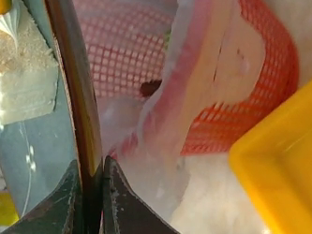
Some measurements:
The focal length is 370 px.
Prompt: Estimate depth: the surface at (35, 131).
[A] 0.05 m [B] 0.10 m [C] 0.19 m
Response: C

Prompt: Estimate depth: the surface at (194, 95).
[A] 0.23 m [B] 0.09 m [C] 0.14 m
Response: A

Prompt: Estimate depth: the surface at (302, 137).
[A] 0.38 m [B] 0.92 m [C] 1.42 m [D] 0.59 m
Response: A

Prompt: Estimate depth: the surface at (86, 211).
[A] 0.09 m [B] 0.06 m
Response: A

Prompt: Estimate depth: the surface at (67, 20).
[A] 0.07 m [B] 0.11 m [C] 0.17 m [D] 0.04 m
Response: B

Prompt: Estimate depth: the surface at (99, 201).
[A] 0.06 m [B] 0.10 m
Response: B

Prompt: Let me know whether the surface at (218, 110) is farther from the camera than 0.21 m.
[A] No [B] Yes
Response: B

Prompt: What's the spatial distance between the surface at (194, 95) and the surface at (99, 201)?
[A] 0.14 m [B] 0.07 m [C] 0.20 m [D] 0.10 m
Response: A

